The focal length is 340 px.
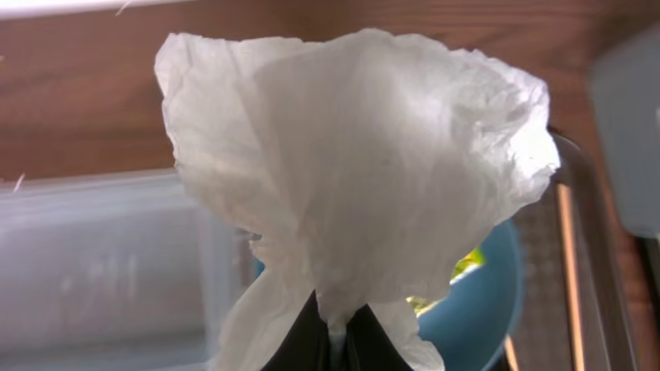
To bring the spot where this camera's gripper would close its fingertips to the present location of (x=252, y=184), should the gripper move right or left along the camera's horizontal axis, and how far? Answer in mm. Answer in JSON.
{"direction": "left", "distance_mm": 26}

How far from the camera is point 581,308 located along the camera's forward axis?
0.295m

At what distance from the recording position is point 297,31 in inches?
13.11

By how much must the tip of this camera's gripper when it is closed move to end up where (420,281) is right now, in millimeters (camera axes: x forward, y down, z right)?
(10, -3, 29)

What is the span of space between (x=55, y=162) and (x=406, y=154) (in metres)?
0.349

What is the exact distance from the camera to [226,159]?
114 mm

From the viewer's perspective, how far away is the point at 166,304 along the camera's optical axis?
290 millimetres

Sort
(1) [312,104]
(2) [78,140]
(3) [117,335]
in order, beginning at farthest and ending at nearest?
1. (2) [78,140]
2. (3) [117,335]
3. (1) [312,104]

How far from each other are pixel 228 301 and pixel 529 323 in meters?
0.265

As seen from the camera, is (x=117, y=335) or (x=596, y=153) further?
(x=596, y=153)

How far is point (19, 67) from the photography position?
0.322 meters

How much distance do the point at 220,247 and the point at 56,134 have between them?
0.631 ft

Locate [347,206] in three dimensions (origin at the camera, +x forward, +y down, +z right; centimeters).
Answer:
(10.2, 0.6, 0.4)

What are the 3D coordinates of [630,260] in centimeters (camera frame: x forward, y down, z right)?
(30.1, 6.7, 27.1)

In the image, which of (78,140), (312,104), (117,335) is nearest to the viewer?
(312,104)

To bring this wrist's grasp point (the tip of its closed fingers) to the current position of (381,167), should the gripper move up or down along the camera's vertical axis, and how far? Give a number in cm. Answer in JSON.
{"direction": "up", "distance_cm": 3.9}

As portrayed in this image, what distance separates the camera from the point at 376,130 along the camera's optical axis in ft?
0.339

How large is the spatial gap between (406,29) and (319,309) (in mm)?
328

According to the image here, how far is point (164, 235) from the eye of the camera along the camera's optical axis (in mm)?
300

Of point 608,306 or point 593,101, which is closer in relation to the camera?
point 608,306

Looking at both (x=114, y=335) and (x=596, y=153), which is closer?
(x=114, y=335)

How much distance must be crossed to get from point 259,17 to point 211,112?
265 millimetres

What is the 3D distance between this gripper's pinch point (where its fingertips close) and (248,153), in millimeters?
55

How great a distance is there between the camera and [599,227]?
0.305 m

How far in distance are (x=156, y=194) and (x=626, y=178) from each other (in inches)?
17.00

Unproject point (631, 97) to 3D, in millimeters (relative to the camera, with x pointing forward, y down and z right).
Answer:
(292, -78, 264)

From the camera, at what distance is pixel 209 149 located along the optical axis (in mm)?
114
